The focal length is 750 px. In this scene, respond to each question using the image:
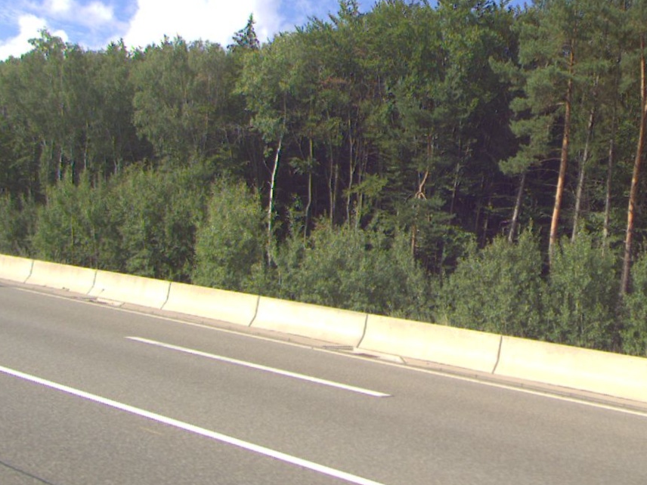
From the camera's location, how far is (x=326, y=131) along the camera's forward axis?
2059 inches

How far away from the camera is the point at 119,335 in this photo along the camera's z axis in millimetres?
14412

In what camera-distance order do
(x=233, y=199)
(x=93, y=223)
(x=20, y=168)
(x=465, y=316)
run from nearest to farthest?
(x=465, y=316) < (x=233, y=199) < (x=93, y=223) < (x=20, y=168)

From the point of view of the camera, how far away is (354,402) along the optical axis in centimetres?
946

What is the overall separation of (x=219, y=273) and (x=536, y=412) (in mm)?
34089

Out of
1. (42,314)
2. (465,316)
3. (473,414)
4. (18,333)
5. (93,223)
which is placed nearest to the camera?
(473,414)

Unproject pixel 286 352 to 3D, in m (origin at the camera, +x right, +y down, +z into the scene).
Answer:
(-0.68, 2.07, 14.88)

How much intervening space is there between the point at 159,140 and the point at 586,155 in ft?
106

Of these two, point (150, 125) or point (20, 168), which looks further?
point (20, 168)

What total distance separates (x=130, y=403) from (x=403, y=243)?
1243 inches

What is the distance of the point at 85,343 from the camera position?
12.8m

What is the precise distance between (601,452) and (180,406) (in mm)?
4558

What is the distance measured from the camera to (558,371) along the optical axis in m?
13.7

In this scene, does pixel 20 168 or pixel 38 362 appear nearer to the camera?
pixel 38 362

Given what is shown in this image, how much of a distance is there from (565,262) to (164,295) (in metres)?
16.6

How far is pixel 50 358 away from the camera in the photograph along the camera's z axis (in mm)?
10655

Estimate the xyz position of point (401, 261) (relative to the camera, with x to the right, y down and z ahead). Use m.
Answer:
(4.19, 0.92, 39.52)

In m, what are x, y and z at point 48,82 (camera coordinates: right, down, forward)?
(-21.33, -12.08, 65.80)

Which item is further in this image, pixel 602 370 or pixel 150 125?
pixel 150 125

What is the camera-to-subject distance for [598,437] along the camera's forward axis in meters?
8.87

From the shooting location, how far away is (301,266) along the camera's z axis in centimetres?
3903

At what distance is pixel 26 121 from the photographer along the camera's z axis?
69.7 meters

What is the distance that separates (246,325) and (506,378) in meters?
7.80
